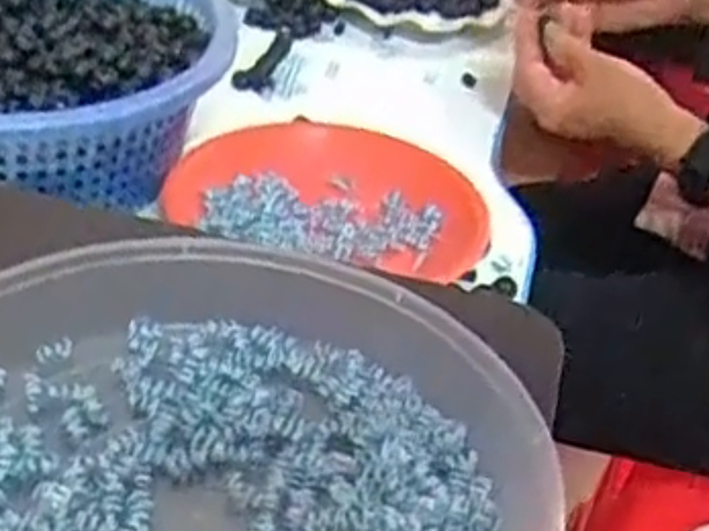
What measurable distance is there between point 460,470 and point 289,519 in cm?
6.5

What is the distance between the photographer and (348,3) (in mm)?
1018

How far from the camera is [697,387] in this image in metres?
0.817

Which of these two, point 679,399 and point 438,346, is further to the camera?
point 679,399

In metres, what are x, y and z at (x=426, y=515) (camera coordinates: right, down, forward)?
(0.024, 0.084, 0.389)

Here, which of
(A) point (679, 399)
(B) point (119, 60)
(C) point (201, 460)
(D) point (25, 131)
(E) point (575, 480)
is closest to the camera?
(C) point (201, 460)

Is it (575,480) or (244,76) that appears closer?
(244,76)

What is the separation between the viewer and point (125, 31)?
0.747 meters

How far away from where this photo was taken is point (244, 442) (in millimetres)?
420

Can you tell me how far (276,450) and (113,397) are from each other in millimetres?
69

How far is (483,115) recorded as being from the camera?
2.997 ft

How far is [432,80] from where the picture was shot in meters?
0.951

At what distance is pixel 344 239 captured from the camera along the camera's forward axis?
0.722m

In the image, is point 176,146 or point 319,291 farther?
point 176,146

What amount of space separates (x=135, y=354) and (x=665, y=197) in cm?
62.1

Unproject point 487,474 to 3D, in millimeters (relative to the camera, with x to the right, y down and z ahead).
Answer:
(47, 74, 412)

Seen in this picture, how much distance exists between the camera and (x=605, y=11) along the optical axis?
0.863 meters

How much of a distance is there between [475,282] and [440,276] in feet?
0.077

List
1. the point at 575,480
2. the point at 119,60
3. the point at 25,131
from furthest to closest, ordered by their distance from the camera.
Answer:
1. the point at 575,480
2. the point at 119,60
3. the point at 25,131

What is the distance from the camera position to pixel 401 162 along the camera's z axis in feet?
2.517

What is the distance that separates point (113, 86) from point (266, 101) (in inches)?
7.73

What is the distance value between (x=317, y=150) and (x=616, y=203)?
1.155 feet

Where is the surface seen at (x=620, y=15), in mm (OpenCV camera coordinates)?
(195, -184, 871)
